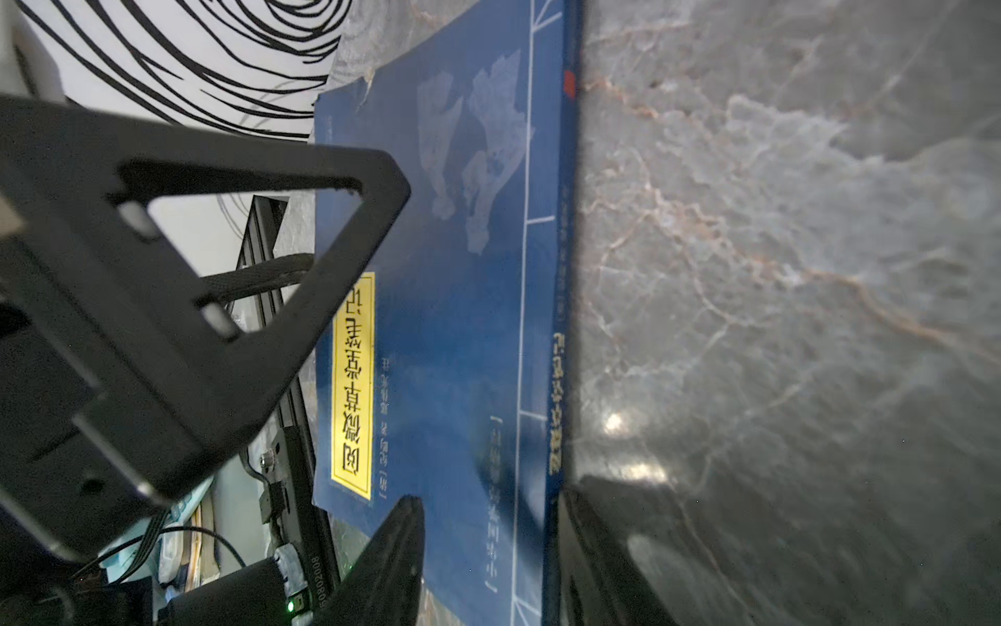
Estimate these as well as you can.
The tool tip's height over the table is 0.017 meters.
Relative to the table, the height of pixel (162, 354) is 0.082 meters.
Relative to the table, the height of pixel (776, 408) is 0.000 meters.
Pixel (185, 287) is 0.079 meters above the table.
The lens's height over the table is 0.086 meters.
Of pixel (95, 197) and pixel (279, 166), pixel (279, 166) is lower.
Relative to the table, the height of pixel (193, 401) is 0.079 meters.
